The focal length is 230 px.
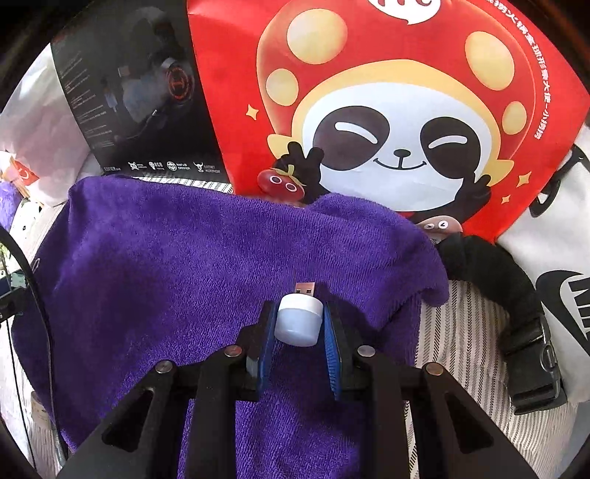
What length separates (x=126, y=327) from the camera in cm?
11.9

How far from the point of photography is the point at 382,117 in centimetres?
9.0

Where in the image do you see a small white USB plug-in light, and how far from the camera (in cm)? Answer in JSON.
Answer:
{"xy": [297, 320], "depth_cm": 10.5}

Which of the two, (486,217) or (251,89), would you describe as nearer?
(251,89)

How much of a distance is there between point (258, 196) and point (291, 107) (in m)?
0.074

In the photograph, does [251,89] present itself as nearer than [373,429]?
No

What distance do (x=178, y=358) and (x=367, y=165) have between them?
15.6 centimetres

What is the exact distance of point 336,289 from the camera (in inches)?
4.94

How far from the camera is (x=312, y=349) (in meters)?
0.115

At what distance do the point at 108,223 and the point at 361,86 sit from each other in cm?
23.3

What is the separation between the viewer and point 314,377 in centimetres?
10.8

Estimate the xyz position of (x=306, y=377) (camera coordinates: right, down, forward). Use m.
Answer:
(0.004, 0.068, 0.108)

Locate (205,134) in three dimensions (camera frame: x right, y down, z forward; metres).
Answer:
(-0.071, -0.088, 0.145)

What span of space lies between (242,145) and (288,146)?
0.107 ft

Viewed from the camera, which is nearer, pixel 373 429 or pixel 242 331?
pixel 373 429

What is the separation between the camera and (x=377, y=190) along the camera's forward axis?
0.124 m

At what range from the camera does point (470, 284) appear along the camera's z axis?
139 mm

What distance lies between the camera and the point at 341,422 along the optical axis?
9.2cm
